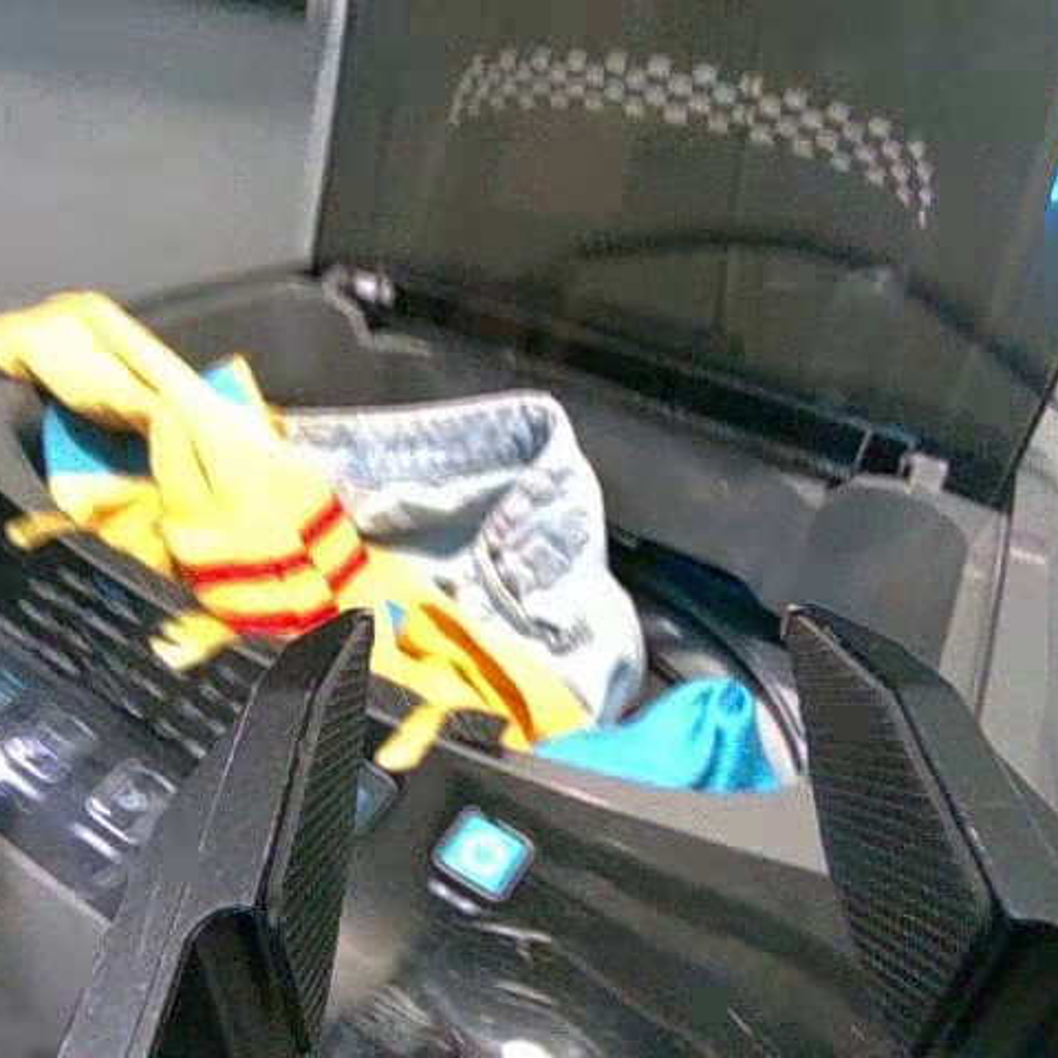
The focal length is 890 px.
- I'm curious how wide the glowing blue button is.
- 0.019 m
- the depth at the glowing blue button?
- 0.192 m
